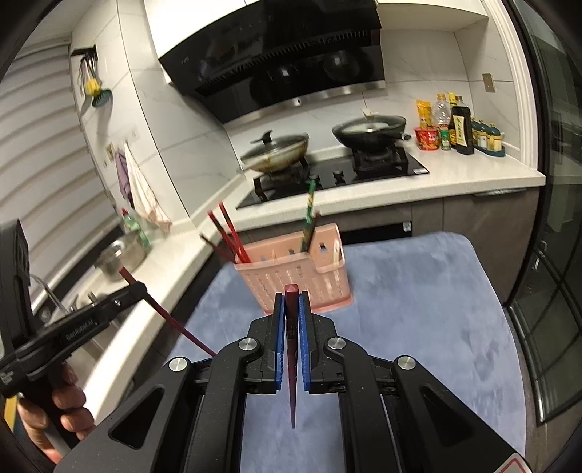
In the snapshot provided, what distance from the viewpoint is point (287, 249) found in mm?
425

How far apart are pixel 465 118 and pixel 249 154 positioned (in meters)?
0.971

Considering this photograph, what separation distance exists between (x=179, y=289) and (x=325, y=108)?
3.494 feet

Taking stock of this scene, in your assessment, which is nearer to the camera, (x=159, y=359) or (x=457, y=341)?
(x=457, y=341)

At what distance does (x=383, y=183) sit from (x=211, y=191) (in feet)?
2.496

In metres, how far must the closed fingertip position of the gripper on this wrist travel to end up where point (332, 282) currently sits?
0.272

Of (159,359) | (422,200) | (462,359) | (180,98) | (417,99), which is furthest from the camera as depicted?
(417,99)

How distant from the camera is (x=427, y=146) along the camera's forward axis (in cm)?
85.5

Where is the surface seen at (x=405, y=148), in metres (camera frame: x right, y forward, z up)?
(0.565, 0.959, 0.485)

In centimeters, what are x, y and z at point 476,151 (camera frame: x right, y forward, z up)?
(85.9, 72.2, 43.6)

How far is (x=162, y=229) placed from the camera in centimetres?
88.3

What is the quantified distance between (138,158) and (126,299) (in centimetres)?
85.6

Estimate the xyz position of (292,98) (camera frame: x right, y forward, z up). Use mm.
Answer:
(0, 949, 725)

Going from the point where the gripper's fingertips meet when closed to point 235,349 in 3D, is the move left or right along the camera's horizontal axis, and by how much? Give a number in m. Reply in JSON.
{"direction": "left", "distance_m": 0.021}

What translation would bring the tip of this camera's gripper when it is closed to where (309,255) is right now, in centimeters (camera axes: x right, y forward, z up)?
(2.4, 22.4, 2.0)

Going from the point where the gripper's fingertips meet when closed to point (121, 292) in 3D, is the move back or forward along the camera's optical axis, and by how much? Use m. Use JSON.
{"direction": "forward", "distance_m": 0.020}

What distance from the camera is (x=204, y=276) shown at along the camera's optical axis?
70.3 cm

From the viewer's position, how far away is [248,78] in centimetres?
82.4

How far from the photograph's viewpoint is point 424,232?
695 mm

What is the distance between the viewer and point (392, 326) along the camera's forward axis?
1.138 ft

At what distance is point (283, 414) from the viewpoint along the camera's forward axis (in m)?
0.276

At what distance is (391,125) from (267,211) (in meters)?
0.588

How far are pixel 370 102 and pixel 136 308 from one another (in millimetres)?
1320

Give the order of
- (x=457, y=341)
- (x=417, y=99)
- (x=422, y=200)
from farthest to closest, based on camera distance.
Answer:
(x=417, y=99), (x=422, y=200), (x=457, y=341)

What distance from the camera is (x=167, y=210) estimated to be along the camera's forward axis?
85.1 centimetres

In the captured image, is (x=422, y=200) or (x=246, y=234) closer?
(x=422, y=200)

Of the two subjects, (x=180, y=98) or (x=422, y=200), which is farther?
(x=180, y=98)
